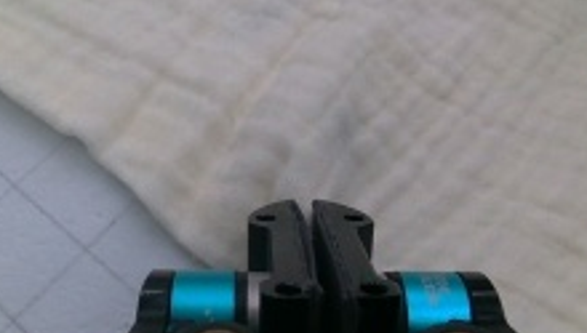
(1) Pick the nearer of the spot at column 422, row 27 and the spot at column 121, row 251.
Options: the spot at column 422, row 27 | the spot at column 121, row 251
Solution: the spot at column 121, row 251
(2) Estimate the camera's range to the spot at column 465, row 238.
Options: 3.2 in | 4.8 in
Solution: 4.8 in
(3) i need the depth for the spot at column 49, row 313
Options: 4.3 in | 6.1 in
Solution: 4.3 in
